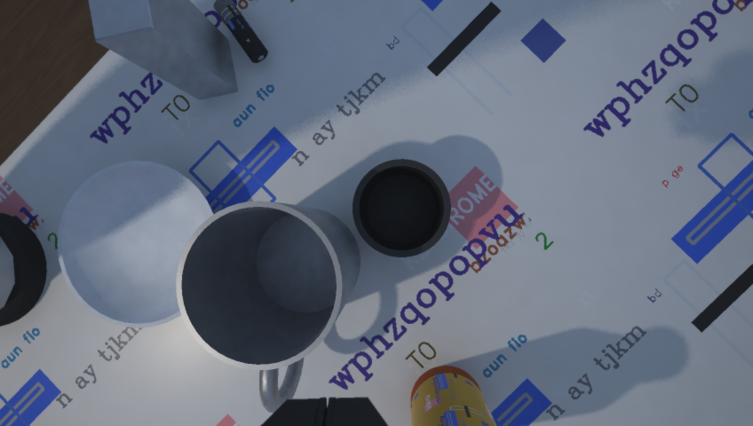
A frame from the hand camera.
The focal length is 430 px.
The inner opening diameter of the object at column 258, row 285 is 7.8 cm.
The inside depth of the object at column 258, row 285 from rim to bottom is 10.5 cm.
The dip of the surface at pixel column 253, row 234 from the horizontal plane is 89°.
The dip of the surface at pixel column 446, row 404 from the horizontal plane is 90°.
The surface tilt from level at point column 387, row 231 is 0°.
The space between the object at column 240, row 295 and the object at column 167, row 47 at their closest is 9.7 cm.
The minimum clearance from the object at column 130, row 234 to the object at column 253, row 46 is 9.7 cm.
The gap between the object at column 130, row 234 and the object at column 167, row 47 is 5.4 cm.
